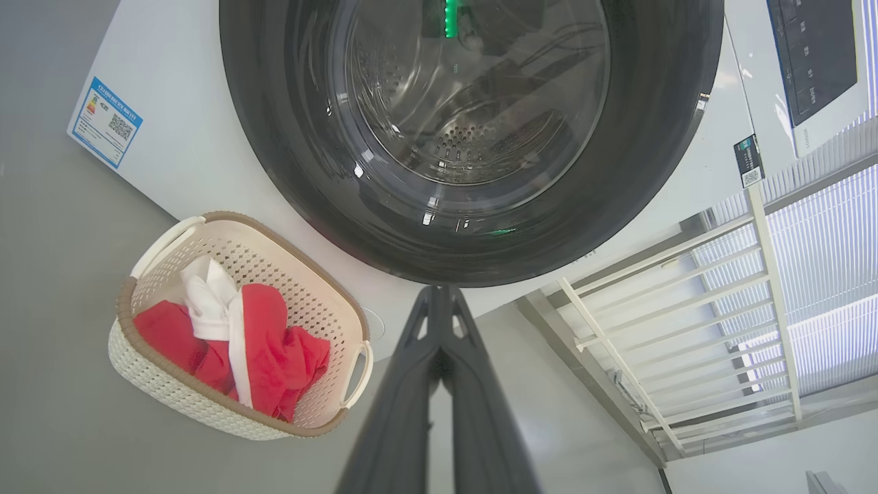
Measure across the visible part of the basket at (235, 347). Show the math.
Physical span ~ 24.0 cm
Endpoints: (190, 416), (300, 252)
Span in the image = sqrt((300 - 190)**2 + (416 - 252)**2) = 197 px
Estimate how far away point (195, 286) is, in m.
0.403
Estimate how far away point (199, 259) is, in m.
0.443
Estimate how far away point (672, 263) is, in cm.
140.3
